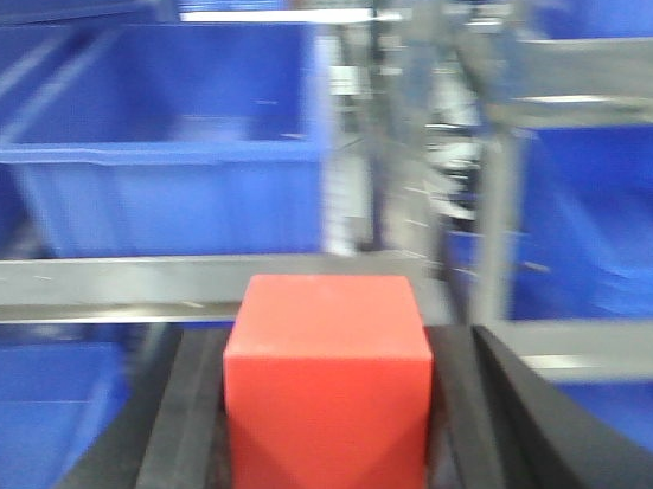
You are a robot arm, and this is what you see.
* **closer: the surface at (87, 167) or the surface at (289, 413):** the surface at (289, 413)
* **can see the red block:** yes
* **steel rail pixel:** (90, 281)
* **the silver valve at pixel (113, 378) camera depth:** silver valve not visible
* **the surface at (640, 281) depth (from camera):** 81.6 cm
